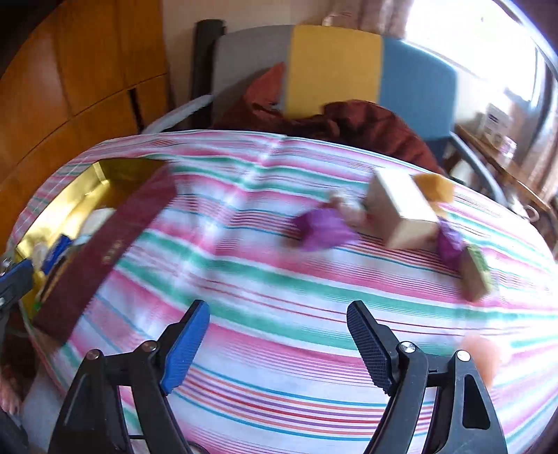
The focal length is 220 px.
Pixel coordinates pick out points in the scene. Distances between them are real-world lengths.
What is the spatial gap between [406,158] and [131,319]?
624 mm

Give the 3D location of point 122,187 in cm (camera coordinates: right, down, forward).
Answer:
(-28.5, -10.5, 31.0)

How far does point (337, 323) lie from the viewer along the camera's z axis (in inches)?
6.60

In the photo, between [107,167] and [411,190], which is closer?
[411,190]

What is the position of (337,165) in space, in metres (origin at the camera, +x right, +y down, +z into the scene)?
(0.100, -0.131, 0.329)

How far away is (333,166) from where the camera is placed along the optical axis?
324 millimetres

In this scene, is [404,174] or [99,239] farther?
[404,174]

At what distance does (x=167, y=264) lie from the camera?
20.2 centimetres

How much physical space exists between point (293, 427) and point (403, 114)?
99.4 cm

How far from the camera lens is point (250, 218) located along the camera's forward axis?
0.24m

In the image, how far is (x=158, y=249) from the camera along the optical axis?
215 millimetres

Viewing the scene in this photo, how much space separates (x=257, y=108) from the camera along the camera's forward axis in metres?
0.60

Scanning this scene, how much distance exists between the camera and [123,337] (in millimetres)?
148

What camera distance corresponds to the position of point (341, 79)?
63.9 cm

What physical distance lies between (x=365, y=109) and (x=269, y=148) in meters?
0.31

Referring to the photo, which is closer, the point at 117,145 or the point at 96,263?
the point at 96,263

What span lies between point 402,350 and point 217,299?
15.3 centimetres
